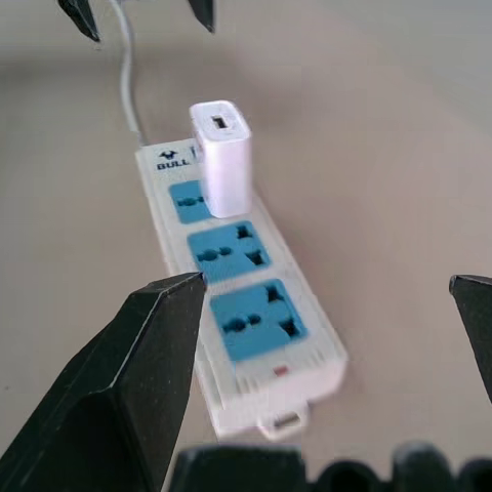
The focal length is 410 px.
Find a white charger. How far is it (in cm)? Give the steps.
Pixel: (222, 132)
Endpoints: (217, 100), (230, 215)
Apparent size = sqrt((230 - 217)^2 + (215 - 100)^2) = 116 px
Actual size: about 6.0 cm
Depth = focal length * actual size / apparent size = 410 * 6.0 / 116 = 21.2 cm
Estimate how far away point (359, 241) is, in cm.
26.9
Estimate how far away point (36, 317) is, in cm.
20.6
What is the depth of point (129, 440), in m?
0.061
